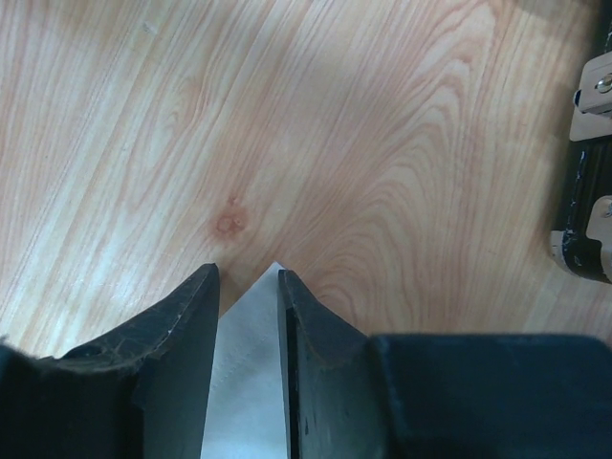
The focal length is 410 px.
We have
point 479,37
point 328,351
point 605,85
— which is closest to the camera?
point 328,351

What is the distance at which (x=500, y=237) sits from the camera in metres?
0.165

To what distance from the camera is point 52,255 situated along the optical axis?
0.141 meters

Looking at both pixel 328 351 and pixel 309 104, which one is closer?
pixel 328 351

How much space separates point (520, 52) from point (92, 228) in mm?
173

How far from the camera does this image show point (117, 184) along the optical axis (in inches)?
5.64

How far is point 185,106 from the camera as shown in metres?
0.146

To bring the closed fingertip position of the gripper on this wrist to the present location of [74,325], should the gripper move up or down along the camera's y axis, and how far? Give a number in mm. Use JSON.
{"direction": "down", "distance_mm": 19}

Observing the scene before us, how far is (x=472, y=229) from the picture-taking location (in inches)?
6.42

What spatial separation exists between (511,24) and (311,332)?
0.145 meters

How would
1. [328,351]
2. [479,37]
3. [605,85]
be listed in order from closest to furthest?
1. [328,351]
2. [605,85]
3. [479,37]

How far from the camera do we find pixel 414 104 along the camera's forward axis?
0.517 feet

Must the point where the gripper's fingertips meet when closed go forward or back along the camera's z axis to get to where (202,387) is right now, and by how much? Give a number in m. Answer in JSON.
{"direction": "back", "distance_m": 0.034}

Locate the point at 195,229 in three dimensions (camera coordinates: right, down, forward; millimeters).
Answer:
(-41, 0, 148)

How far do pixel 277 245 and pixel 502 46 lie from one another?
11.3 centimetres

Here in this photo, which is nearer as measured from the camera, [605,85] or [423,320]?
[605,85]

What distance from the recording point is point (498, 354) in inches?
1.37

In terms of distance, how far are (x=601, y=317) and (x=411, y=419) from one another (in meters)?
0.179

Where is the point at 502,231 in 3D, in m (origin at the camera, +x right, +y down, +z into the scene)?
(0.075, 0.001, 0.165)

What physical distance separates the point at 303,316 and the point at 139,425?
0.151ft

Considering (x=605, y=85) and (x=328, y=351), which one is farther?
(x=605, y=85)

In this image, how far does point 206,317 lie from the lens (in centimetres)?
12.0

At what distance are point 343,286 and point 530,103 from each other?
0.099 m

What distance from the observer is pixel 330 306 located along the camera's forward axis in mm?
157

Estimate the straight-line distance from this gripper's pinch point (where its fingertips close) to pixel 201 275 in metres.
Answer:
0.019

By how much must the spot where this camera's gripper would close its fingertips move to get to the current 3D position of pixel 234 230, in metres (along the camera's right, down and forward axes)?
(-0.005, -0.017, 0.002)

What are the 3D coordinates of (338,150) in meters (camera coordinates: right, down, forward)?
(0.012, -0.029, 0.154)
